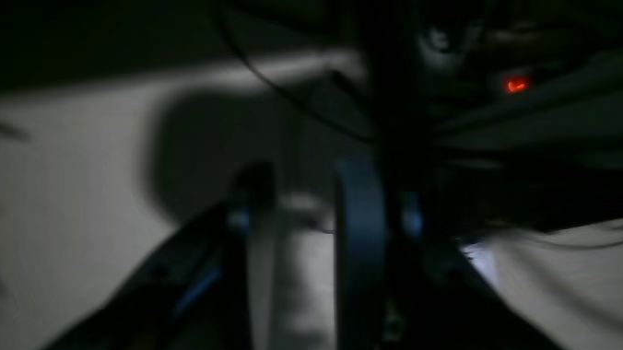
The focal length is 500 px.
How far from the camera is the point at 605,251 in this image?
273 mm

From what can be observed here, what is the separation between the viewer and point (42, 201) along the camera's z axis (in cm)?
27.9

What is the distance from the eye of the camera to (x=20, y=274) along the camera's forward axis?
0.914 feet

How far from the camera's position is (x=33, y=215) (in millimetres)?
279

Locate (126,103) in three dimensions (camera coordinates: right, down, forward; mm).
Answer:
(-99, -37, 277)

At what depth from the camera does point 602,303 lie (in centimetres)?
27.3

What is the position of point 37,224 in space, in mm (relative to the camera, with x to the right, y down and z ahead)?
(-153, 28, 279)

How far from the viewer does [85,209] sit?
278mm

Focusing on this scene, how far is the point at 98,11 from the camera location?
27.6 cm

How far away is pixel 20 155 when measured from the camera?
0.914 feet

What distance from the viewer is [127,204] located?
27.7 cm

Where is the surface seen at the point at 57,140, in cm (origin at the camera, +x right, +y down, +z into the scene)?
(-13.8, -1.8, 27.8)
